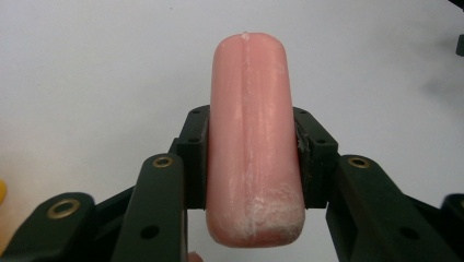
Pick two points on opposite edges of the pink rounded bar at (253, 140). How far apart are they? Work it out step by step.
True span ≈ 3.1 cm
Edge pixels: (209, 140), (294, 140)
Span in the image = 294 - 209 = 85 px
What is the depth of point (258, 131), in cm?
8.4
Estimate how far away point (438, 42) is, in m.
0.309
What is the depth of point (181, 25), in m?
0.277
